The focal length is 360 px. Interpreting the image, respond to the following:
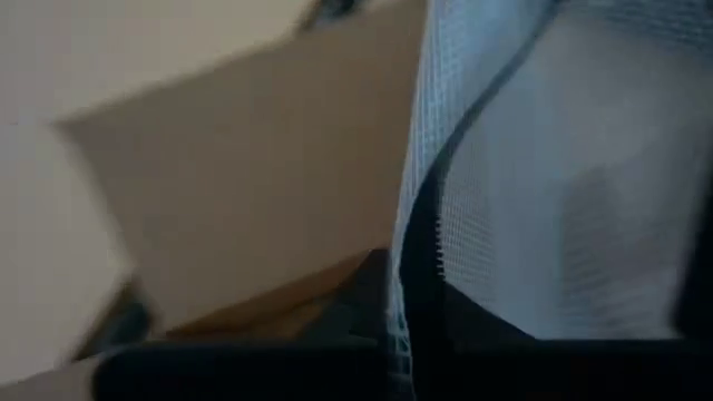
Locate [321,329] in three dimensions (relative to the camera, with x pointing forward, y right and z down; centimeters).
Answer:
(6.1, -0.6, 2.1)

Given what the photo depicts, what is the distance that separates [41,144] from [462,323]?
686 millimetres

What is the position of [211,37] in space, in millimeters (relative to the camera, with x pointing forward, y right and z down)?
(570, -236, -265)

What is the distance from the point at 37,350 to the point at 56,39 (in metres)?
0.494

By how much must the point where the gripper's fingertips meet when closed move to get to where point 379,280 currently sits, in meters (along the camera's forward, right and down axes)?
(-0.026, -0.005, -0.001)

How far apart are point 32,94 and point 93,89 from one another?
0.326 feet

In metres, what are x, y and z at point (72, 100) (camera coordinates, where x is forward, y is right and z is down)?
(0.552, -0.443, -0.159)

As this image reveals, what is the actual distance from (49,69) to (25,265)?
321 millimetres

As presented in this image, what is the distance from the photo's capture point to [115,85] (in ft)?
1.821

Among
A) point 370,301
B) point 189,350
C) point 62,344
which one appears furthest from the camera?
point 62,344

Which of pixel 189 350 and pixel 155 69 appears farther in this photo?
pixel 155 69

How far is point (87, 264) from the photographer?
18.28 inches

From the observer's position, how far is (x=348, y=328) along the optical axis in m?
0.061

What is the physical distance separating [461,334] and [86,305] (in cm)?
53.8

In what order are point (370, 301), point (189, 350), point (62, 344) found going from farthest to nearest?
point (62, 344), point (370, 301), point (189, 350)

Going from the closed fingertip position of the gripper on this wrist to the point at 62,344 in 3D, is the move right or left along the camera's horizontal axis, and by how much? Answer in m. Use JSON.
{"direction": "left", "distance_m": 0.370}

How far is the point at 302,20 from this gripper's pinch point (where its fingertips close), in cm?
55.8

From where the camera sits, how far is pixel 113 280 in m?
0.455

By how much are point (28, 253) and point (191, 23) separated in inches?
16.18

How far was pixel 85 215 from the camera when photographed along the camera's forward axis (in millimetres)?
487

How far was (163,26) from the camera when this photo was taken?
0.586 metres

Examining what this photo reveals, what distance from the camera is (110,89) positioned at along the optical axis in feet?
1.815

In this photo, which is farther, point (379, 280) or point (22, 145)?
point (22, 145)

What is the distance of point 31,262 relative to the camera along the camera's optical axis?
472 mm

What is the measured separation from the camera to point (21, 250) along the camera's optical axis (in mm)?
478

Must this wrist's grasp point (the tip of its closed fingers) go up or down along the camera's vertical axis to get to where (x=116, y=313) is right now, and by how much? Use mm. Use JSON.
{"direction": "down", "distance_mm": 117}

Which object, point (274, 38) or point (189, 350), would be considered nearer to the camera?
point (189, 350)
